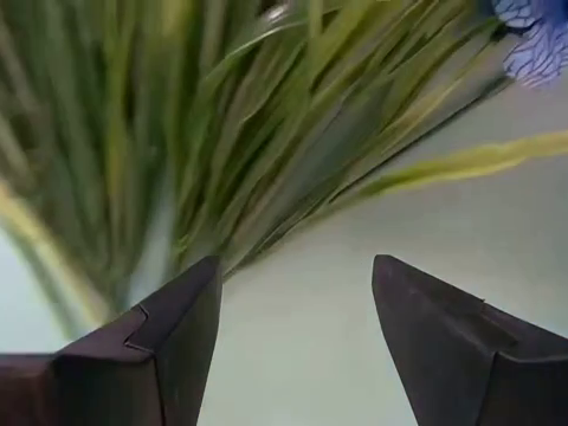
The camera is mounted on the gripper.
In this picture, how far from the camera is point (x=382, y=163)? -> approximately 0.128 m
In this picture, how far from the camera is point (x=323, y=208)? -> approximately 0.137 m
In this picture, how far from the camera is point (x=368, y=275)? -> approximately 0.144 m
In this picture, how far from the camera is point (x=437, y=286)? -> approximately 0.084 m
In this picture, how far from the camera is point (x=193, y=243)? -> approximately 0.146 m
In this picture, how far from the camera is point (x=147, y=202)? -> approximately 0.144 m
